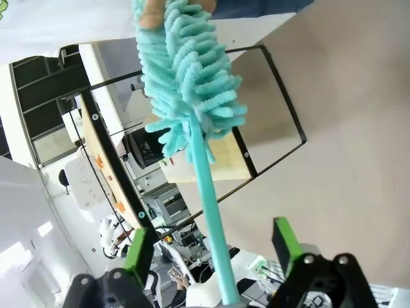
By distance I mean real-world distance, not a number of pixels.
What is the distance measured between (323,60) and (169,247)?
8.845 ft

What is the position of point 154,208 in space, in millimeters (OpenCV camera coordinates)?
(-592, 590, 2613)

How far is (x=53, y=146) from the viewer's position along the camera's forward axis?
5415mm

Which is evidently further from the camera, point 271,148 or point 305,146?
point 271,148

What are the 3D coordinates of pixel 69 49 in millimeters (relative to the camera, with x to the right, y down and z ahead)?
(-4011, -3195, 5479)

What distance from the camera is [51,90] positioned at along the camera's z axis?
530.0cm

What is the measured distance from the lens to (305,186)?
480mm

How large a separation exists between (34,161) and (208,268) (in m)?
5.215

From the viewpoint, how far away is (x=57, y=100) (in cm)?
540.5

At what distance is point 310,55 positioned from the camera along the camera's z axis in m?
0.341

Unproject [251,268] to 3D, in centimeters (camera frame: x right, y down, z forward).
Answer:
(21.7, 51.6, 99.4)

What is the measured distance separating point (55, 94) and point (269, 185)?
674.6cm

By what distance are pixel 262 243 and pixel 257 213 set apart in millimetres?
134

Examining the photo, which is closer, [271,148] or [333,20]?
[333,20]

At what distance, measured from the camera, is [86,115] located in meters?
0.266

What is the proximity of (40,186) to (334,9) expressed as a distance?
6408mm

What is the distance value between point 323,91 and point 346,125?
70 mm

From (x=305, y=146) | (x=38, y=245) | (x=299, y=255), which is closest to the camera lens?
(x=299, y=255)

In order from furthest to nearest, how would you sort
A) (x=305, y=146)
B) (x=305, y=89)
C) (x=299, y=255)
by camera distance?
1. (x=305, y=146)
2. (x=305, y=89)
3. (x=299, y=255)

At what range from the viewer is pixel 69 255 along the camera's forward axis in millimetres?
4452

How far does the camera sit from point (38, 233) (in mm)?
3223

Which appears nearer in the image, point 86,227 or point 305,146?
point 305,146

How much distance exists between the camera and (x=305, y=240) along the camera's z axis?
0.544 meters
